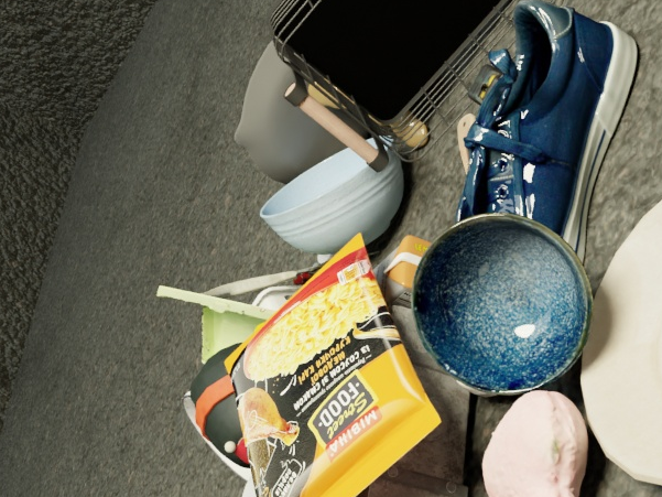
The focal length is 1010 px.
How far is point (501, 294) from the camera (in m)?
0.62
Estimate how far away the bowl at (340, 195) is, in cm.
100.2
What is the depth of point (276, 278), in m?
1.05
